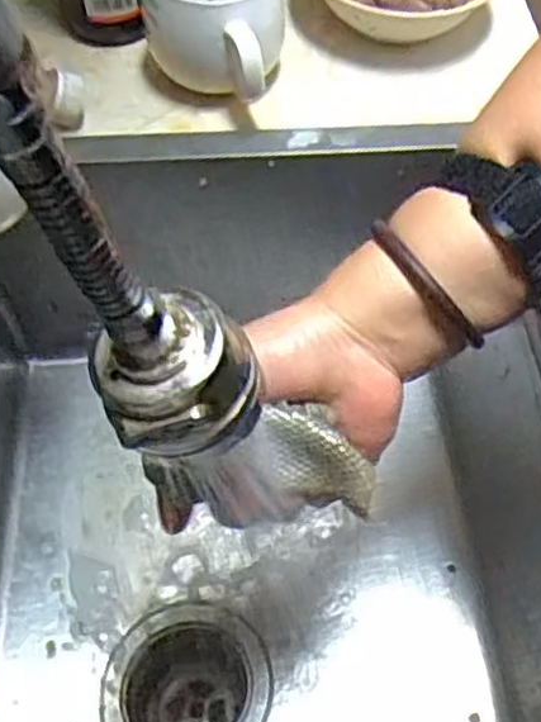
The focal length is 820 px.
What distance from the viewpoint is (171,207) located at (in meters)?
0.572

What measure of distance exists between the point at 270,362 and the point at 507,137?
5.67 inches

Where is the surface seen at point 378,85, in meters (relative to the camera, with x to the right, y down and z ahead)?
(0.079, -0.201, 0.585)

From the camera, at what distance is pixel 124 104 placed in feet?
1.810

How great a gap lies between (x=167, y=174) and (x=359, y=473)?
0.273 m

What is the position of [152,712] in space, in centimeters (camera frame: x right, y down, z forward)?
(-8.2, 25.1, 61.7)

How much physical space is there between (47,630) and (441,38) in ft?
1.629

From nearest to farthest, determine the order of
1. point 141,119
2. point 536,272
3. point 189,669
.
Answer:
point 536,272
point 141,119
point 189,669

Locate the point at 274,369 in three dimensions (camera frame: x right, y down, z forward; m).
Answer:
(0.002, 0.003, 0.371)

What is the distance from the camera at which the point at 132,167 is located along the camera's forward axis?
53.7 centimetres

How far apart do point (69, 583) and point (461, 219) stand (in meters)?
0.390

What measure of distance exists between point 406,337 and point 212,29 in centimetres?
25.5

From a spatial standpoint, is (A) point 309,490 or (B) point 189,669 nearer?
(A) point 309,490

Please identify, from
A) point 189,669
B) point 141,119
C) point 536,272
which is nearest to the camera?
point 536,272

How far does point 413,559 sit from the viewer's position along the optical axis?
1.945 ft

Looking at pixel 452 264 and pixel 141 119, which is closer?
pixel 452 264

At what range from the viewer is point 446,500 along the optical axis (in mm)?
625

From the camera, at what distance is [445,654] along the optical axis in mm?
562

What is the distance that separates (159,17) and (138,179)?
102mm

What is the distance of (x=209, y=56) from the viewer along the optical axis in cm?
52.4

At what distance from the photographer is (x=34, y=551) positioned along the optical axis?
0.611 m

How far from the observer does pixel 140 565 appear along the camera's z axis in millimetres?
599

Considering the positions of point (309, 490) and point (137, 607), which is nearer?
point (309, 490)
